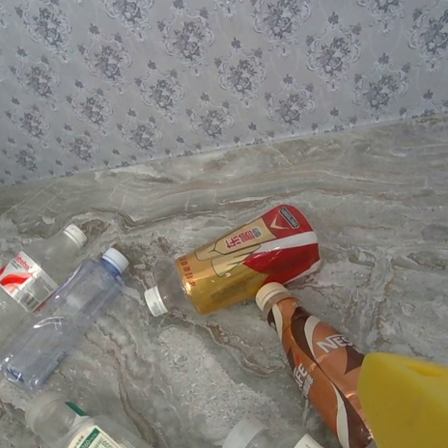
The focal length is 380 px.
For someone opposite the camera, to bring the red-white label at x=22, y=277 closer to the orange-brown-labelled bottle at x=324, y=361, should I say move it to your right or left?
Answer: left
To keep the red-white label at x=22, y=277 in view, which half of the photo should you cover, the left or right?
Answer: right
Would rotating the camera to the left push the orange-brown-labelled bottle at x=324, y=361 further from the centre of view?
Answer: yes
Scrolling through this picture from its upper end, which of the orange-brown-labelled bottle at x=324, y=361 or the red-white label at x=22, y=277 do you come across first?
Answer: the red-white label
